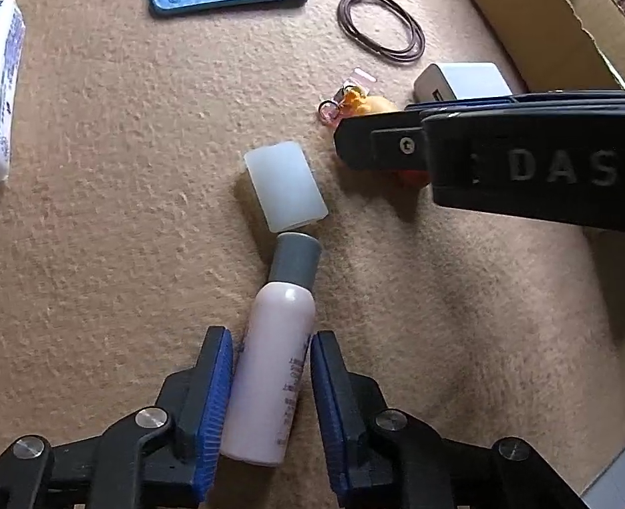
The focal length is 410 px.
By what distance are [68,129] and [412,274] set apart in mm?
144

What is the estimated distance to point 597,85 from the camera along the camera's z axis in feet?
0.59

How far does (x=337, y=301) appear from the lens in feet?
0.48

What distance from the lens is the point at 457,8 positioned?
235 mm

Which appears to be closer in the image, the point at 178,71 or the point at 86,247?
the point at 86,247

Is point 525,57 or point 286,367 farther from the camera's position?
point 525,57

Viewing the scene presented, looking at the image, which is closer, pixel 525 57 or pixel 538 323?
pixel 538 323

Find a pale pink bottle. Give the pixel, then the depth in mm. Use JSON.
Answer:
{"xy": [269, 378], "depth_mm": 112}

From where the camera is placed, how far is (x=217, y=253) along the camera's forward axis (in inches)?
5.36

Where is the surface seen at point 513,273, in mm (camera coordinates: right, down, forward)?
(98, 10, 184)

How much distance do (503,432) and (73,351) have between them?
177mm

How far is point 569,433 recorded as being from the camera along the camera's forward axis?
176 mm

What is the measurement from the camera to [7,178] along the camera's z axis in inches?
4.47

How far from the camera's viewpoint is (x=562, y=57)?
19.7 centimetres

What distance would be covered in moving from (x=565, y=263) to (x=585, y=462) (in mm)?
118

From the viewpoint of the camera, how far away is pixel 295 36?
17.4cm

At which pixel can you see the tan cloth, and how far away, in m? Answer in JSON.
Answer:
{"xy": [69, 277], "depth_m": 0.116}

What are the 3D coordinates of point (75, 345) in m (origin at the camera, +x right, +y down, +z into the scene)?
(-0.074, 0.030, 0.112)

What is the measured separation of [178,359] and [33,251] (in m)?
0.06
